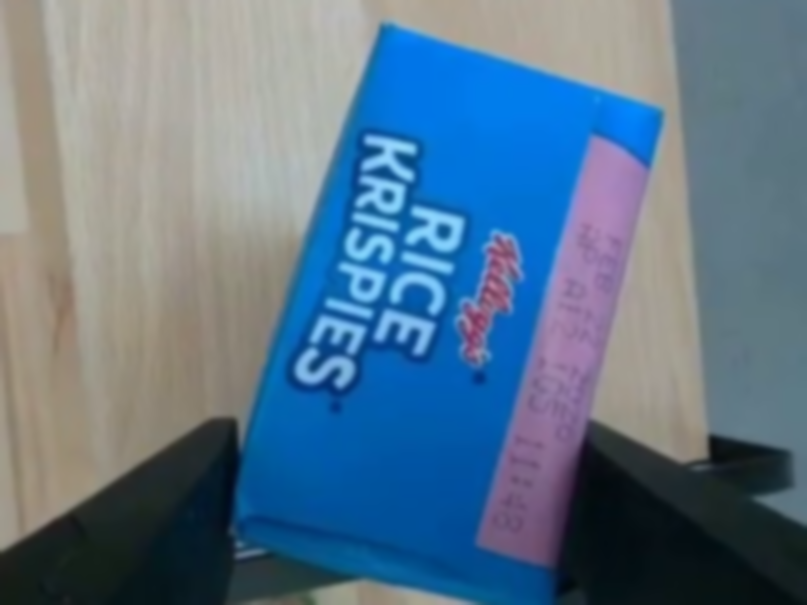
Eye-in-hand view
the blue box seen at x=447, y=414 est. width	1.6 inches.
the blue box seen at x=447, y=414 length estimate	2.7 inches.
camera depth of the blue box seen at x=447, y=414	3.7 inches.
